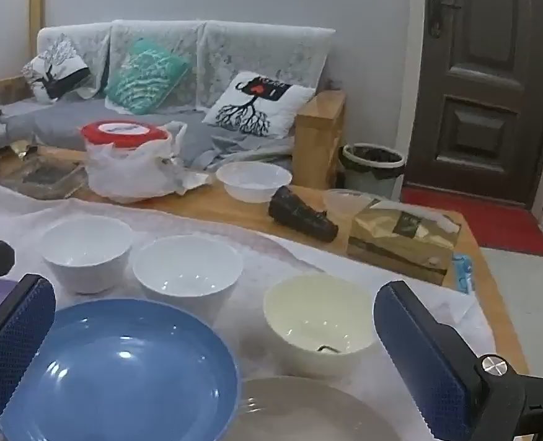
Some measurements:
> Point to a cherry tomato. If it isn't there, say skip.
skip
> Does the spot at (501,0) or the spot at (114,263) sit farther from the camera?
the spot at (501,0)
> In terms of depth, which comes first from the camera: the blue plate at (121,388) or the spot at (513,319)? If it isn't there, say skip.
the blue plate at (121,388)
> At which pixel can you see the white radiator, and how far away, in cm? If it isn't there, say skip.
skip
